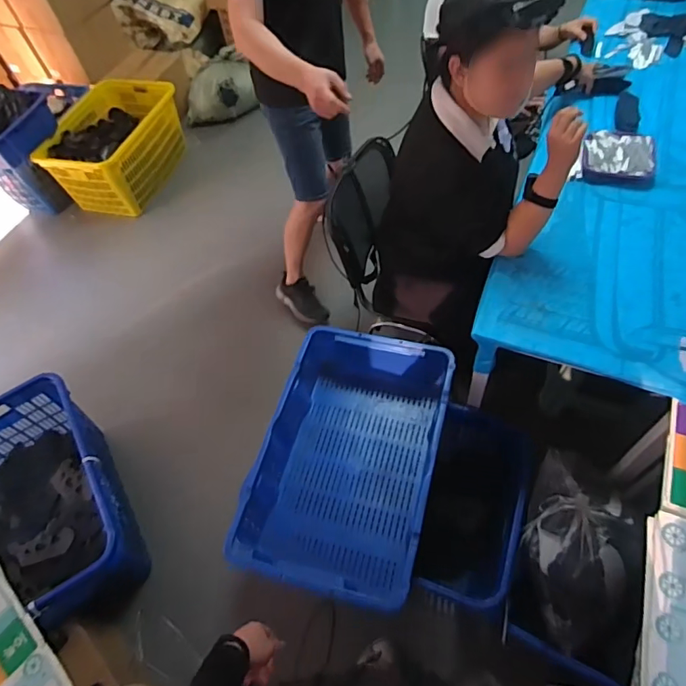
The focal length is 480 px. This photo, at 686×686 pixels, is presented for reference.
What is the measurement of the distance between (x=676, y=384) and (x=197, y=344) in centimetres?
183.4

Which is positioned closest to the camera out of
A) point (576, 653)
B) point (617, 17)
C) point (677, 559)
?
point (677, 559)

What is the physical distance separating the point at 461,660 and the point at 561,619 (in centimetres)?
46.1

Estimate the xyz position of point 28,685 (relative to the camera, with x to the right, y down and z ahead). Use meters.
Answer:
(-0.645, 0.702, 0.984)

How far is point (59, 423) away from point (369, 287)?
130.1 centimetres

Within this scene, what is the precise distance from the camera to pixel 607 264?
120.8 cm

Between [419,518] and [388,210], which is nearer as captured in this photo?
[419,518]

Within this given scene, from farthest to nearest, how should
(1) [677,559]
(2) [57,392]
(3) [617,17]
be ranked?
(3) [617,17] > (2) [57,392] > (1) [677,559]

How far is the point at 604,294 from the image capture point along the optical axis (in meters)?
1.158

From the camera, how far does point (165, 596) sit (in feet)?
5.548

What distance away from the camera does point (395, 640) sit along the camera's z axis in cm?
147.2

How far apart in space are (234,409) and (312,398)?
2.572ft

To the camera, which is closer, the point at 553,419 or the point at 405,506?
the point at 405,506

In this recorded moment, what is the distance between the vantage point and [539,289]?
3.820 feet

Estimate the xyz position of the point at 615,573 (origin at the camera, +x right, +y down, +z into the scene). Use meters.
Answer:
(0.639, 0.539, 1.124)

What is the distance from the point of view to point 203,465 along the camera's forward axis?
7.014 feet

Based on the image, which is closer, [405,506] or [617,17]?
[405,506]

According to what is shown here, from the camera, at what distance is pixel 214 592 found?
5.684 feet

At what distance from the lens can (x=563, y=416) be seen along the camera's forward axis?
5.681 feet

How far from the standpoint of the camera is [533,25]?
90.0cm

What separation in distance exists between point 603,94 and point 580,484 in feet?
4.203

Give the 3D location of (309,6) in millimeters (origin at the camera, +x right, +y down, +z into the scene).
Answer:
(-98, -988, 1410)

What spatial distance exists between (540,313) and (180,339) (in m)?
1.632
